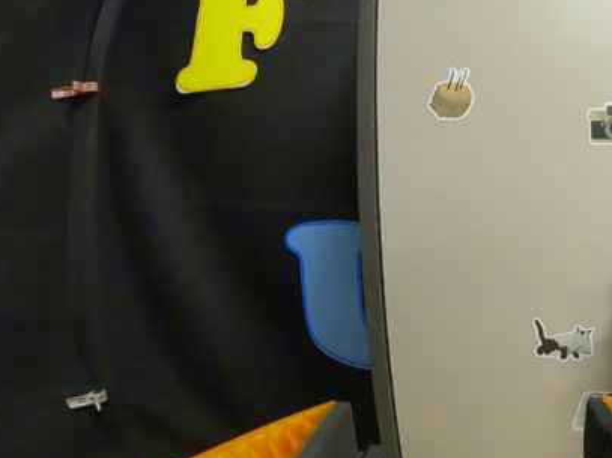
From this vantage point, how far off is the spot at <609, 159>? 13.3 inches
Estimate depth: the spot at <328, 232>. 34.1 inches
Is the spot at <330, 412> nearer the camera than the spot at <272, 18> is? Answer yes or no. yes
how far is the spot at <143, 6> from the spot at <609, 159> in real life 39.1 inches
Distance between the spot at <327, 170> and the spot at <328, 232> please 4.8 inches
i need the depth for the spot at <375, 362> 16.9 inches
Find the distance between the spot at <143, 6> and the camera. 36.9 inches
